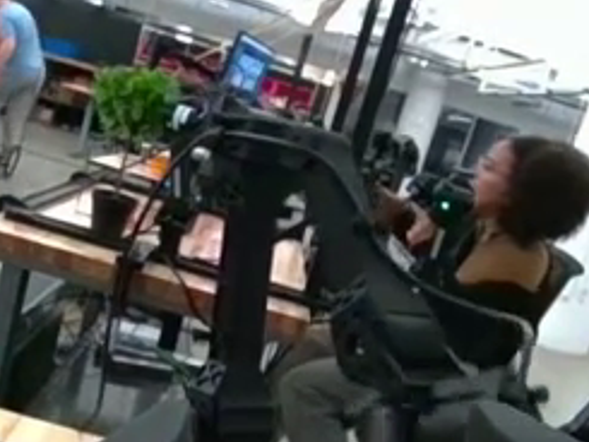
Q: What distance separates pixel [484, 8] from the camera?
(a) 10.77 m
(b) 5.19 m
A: b
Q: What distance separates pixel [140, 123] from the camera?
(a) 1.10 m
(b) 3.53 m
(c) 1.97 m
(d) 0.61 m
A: c
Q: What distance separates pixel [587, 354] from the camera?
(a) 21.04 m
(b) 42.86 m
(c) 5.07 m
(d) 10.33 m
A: c
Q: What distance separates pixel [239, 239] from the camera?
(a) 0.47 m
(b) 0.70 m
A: b
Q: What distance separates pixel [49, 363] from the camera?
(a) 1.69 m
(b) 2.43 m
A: b
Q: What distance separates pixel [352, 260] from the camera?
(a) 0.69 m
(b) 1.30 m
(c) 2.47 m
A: a
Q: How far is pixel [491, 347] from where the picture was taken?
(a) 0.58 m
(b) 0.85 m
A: a
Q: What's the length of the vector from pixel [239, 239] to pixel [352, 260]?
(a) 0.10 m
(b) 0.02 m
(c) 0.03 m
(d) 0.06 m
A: a
